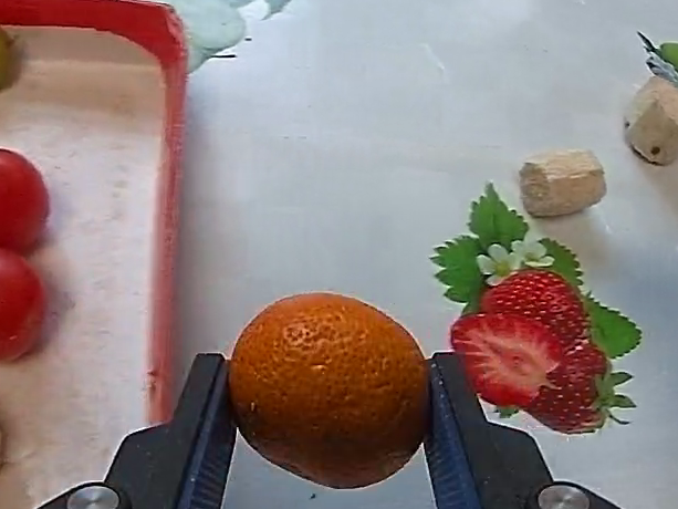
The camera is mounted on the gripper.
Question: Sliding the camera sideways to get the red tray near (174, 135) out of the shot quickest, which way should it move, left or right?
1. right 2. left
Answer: 1

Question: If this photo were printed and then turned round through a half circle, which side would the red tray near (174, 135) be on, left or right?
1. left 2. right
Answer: 2

